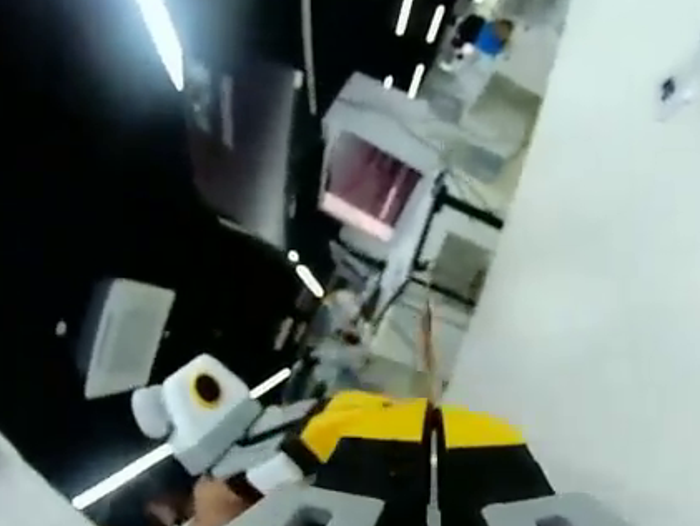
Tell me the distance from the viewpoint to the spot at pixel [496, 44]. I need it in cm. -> 229.3 centimeters
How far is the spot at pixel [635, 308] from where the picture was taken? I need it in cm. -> 16.7 centimeters
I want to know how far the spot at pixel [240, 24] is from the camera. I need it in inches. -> 90.7 inches
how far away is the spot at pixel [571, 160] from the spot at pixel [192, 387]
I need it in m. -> 0.458 meters
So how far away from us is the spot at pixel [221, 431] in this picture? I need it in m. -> 0.217 meters
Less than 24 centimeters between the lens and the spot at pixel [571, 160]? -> no
